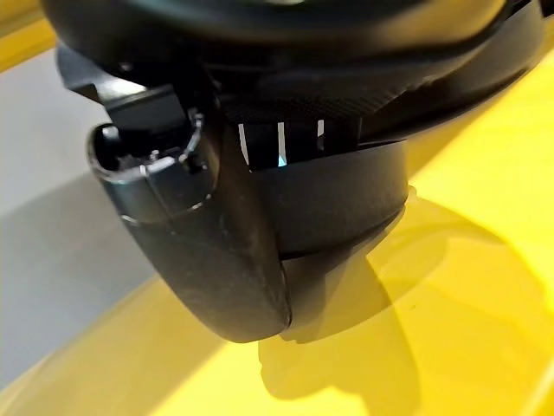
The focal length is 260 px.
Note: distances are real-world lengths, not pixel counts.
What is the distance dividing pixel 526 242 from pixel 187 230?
9.7 cm

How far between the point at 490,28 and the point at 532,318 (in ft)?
0.219

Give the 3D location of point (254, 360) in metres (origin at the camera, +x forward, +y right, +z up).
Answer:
(0.098, -0.008, -0.054)

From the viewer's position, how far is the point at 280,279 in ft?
0.253

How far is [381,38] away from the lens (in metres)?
0.044

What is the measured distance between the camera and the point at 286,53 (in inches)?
1.76

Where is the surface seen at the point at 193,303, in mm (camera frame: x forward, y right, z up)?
(72, -23, -24)

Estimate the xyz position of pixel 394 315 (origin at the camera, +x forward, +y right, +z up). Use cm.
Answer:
(8.4, 3.8, -3.2)

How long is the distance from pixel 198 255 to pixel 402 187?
76mm

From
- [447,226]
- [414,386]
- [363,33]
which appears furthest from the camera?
[447,226]

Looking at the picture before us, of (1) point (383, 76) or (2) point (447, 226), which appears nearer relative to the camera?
(1) point (383, 76)

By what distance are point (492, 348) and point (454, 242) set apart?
0.037m

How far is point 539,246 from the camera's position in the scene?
7.6 centimetres

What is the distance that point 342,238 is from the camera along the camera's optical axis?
0.085m

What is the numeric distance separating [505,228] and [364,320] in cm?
5.5

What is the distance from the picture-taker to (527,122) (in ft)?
0.380

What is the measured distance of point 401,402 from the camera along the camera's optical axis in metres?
0.066

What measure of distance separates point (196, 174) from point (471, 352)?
0.258ft

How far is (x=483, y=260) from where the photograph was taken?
8.2 centimetres

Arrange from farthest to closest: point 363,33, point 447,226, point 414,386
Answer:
point 447,226
point 414,386
point 363,33

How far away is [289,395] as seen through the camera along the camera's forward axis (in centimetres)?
8.3

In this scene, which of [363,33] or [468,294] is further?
[468,294]
